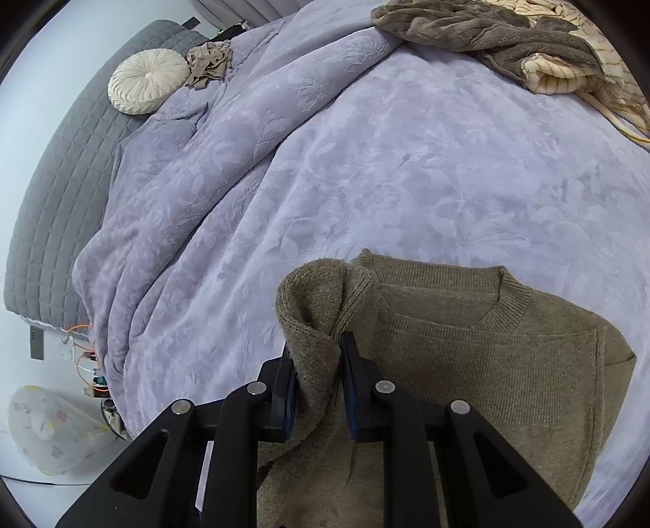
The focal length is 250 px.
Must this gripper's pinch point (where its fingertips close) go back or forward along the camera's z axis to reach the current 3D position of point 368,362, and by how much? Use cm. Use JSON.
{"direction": "back", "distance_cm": 3.4}

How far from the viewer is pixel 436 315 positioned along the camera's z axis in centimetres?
19.9

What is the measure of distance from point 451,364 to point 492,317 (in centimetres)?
5.4

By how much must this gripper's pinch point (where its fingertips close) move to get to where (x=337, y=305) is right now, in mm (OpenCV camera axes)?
(8, -24, -15)

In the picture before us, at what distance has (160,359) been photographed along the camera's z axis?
1.232 feet

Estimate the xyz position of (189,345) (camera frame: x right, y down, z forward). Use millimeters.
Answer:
(-198, 104, 339)

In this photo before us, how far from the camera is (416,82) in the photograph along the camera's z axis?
254mm

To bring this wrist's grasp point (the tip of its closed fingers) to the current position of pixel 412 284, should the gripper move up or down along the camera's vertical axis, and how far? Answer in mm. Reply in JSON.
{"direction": "up", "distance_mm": 30}

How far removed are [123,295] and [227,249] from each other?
0.283 m

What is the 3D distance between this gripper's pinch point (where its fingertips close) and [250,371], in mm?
192

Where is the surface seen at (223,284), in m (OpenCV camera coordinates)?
(-0.133, 0.009, 0.333)

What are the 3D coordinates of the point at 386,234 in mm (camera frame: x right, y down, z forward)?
(66, -42, 235)

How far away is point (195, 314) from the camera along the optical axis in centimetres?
34.7

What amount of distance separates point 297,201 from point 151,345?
391 millimetres

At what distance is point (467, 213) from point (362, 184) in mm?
115

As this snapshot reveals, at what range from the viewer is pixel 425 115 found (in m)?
0.237

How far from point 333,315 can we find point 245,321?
215 mm

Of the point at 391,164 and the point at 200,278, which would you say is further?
the point at 200,278

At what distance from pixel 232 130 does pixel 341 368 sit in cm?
36.8

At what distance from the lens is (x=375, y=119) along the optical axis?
269 millimetres

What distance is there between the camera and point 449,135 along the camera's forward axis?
218mm

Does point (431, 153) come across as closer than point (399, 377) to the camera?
No

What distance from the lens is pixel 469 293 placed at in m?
0.188

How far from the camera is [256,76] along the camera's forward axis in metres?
0.379

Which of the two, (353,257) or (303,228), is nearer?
(353,257)

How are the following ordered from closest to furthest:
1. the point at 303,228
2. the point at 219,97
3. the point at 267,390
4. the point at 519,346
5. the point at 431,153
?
the point at 267,390 < the point at 519,346 < the point at 431,153 < the point at 303,228 < the point at 219,97

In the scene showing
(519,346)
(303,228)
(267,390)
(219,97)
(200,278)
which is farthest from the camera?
(219,97)
